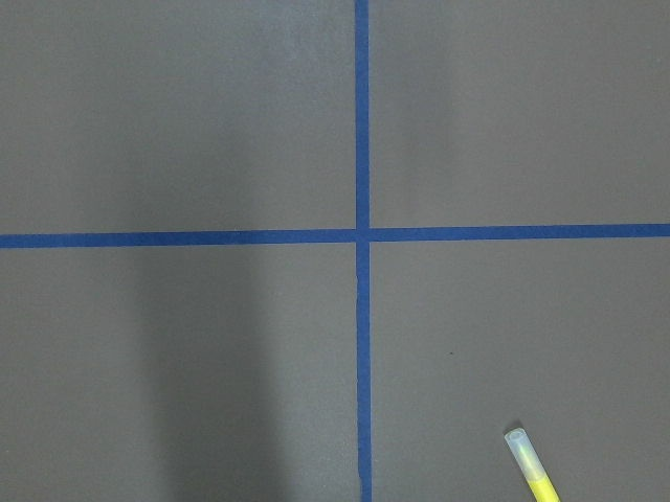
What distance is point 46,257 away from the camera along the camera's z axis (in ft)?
1.15

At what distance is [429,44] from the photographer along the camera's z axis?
34.8cm

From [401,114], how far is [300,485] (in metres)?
0.29

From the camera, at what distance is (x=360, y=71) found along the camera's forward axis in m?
0.35

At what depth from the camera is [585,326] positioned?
1.194 ft

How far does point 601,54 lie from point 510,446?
0.977 feet

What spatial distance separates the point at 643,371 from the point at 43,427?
453mm

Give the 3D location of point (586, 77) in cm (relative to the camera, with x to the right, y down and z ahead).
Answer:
(18.4, -12.5, 35.2)

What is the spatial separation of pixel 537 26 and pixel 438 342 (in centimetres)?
24.2

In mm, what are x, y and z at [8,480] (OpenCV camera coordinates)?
(-244, 173, 359)

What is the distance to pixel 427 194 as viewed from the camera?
35.4 centimetres

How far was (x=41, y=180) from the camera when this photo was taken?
0.35m

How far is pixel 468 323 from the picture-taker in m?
0.36

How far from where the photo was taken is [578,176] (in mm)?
357

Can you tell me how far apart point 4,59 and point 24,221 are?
0.12 meters

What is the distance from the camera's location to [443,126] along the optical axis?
35.2cm

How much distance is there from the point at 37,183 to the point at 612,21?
433 millimetres

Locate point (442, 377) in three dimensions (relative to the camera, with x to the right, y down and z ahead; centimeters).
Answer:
(8.1, 9.6, 36.3)
